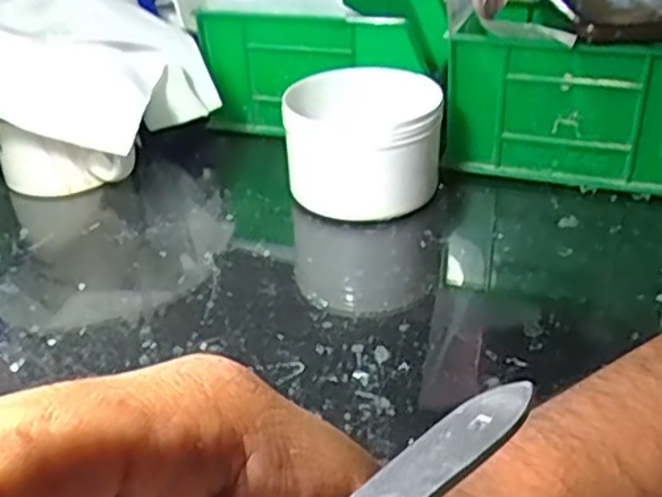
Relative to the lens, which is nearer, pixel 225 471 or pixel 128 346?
pixel 225 471

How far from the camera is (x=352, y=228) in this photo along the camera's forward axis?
1.466 feet

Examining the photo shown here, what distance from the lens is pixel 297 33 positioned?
0.516m

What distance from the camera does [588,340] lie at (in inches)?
14.05

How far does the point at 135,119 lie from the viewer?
1.456 ft

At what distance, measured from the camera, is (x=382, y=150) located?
0.421 metres

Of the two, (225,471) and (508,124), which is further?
(508,124)

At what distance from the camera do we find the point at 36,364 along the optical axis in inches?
14.08

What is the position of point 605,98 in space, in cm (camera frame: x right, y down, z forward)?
(15.5, -8.5, 44.5)

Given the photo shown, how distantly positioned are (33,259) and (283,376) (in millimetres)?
261

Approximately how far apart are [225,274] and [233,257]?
0.018 m

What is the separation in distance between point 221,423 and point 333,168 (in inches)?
12.99

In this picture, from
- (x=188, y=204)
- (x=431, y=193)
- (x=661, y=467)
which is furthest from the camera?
(x=188, y=204)

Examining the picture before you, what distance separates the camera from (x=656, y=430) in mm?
206

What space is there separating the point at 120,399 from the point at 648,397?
0.513ft

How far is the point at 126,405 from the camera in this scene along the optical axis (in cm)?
11.6

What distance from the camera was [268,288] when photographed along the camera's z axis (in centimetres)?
39.9

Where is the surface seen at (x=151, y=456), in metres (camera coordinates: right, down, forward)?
(-0.027, 0.031, 0.116)

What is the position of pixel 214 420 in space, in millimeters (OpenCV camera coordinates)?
(-18, 27, 124)

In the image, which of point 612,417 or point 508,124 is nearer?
point 612,417

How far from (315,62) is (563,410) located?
13.89 inches

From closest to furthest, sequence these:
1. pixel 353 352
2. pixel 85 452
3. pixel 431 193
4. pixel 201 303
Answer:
pixel 85 452 < pixel 353 352 < pixel 201 303 < pixel 431 193

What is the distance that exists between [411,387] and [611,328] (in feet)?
0.334
